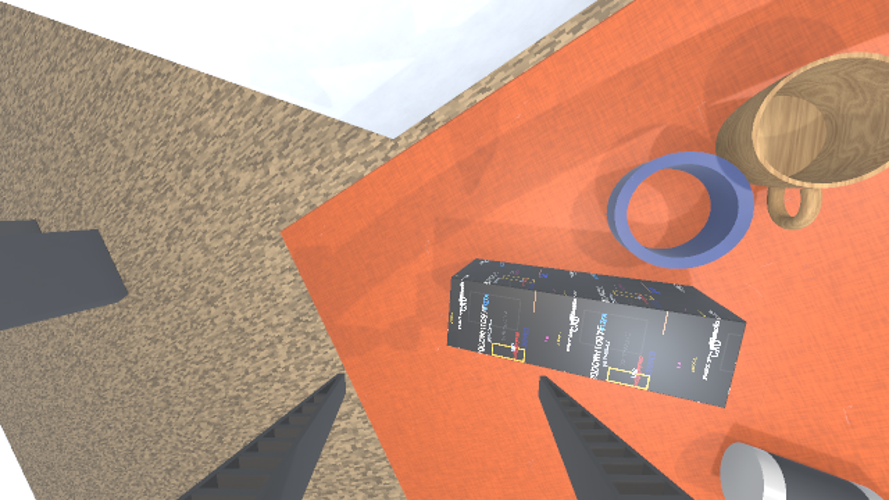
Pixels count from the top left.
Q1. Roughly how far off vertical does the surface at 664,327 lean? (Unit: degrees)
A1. 90

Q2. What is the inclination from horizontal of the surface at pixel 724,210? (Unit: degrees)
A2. 90

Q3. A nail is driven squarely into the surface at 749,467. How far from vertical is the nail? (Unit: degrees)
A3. 90

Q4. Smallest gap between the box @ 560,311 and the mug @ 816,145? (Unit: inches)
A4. 2.9

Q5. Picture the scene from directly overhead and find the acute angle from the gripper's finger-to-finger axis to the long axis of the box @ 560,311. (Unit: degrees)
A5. 3

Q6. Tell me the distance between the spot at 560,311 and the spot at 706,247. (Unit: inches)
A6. 5.3

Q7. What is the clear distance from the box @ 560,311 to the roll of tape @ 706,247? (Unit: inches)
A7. 0.9

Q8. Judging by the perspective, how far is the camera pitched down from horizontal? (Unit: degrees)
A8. 68

